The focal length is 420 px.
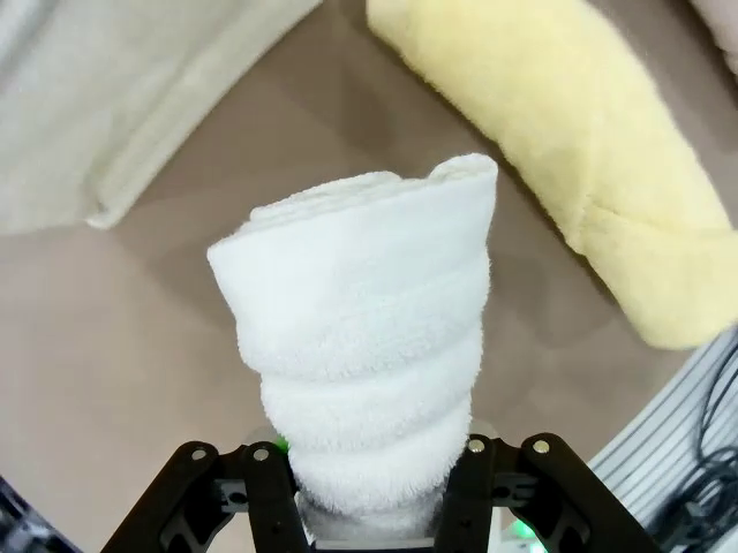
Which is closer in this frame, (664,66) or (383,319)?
(383,319)

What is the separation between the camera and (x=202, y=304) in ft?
0.72

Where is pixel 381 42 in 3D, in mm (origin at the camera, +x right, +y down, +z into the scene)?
(7, -122, 187)

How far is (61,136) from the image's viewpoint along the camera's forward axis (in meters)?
0.11

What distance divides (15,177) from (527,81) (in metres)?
0.18

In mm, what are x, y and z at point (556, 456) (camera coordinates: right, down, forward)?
(52, 48, 100)

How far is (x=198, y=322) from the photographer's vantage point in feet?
0.72

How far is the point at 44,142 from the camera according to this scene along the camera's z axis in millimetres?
103

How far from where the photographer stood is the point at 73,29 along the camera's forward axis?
76 mm

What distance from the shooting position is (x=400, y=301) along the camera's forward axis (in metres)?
0.09

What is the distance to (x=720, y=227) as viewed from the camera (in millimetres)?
140

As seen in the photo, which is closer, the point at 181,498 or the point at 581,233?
the point at 181,498

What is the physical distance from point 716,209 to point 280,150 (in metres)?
0.21

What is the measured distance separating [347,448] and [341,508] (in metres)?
0.02

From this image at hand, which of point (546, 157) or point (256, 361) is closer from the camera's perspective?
point (256, 361)

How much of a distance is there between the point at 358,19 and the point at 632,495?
38.2cm

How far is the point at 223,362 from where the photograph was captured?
22.6 centimetres
